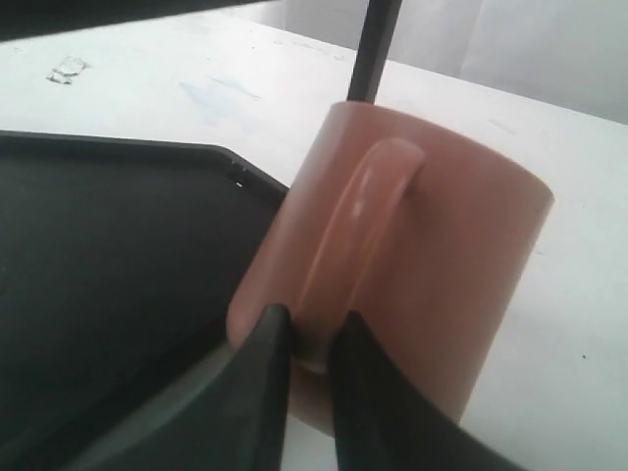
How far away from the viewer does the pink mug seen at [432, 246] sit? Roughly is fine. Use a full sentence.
The pink mug seen at [432, 246] sits 118 mm from the camera.
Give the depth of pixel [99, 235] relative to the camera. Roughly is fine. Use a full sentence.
From where the picture was taken, pixel [99, 235] is about 265 mm away.
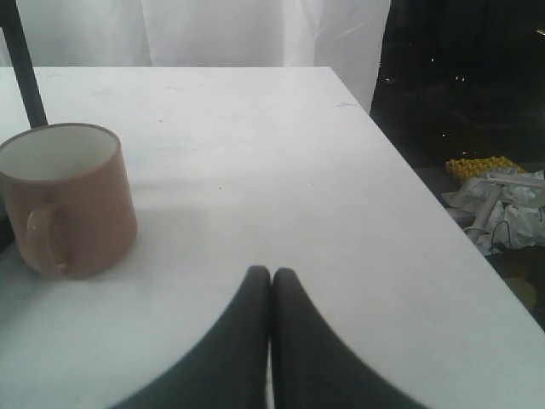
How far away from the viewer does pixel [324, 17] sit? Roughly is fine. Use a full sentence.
Pixel [324, 17] sits 839 mm from the camera.
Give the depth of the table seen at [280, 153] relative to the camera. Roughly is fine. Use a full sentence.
From where the picture was taken, the table seen at [280, 153] is about 509 mm away.
